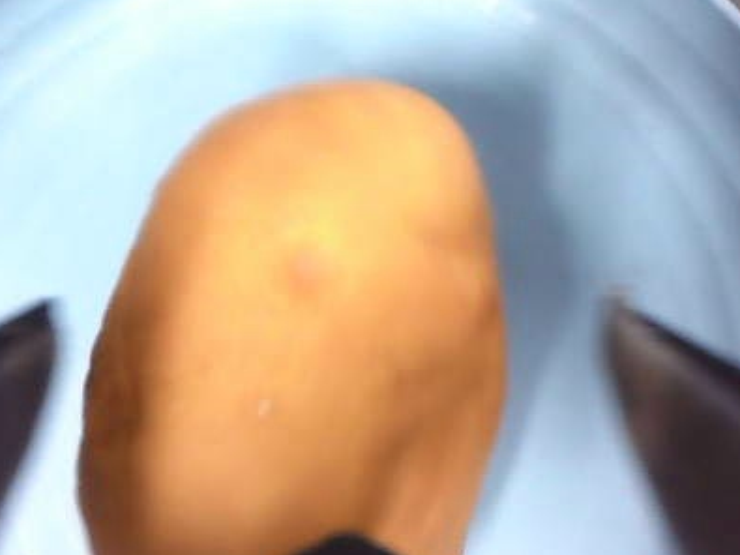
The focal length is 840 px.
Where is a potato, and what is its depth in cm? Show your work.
Position in the image: (295, 385)
Edges: (96, 344), (503, 344)
Size in pixels = 503 − 96 = 407 px
Real size ≈ 5.5 cm
Distance from the camera = focal length × real size ÷ size in pixels = 840 × 5.5 ÷ 407 = 11.4 cm
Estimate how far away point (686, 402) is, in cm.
9.2
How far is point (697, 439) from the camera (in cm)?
8.9
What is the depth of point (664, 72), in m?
0.156
